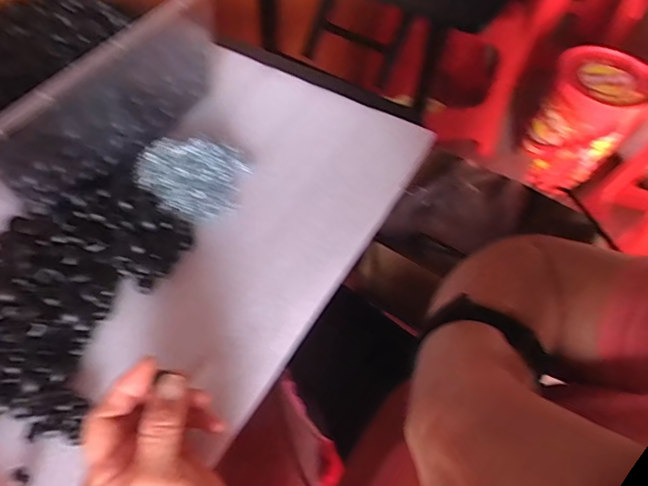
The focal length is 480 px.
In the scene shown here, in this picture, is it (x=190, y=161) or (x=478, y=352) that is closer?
(x=478, y=352)

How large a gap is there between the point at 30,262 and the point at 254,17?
0.699 m

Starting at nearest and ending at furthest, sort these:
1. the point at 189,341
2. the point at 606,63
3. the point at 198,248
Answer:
the point at 189,341 → the point at 198,248 → the point at 606,63

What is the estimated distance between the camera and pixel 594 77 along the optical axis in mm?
1346

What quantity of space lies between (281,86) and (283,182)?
5.55 inches

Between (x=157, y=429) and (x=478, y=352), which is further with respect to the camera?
(x=157, y=429)

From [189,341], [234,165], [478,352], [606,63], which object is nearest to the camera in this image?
[478,352]

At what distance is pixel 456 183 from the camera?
2.244 feet

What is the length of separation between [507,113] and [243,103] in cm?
112.2

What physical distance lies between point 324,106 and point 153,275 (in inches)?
11.09

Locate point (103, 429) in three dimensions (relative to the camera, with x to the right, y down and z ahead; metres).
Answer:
(-0.140, 0.118, 0.301)

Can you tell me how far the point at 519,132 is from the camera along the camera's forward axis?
148.5 centimetres

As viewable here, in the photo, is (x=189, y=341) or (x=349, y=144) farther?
(x=349, y=144)

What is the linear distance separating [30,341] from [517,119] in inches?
55.89

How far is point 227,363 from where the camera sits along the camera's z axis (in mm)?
391

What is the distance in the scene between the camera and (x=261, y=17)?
0.936 m

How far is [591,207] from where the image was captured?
4.197 feet

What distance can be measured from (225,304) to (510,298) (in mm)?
237

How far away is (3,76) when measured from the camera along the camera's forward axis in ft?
1.698

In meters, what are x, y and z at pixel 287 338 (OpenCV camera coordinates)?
(-0.031, 0.082, 0.412)

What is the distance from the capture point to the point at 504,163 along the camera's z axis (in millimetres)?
1554

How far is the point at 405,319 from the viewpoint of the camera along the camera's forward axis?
27.04 inches

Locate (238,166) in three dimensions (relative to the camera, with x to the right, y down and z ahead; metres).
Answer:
(-0.091, -0.081, 0.507)
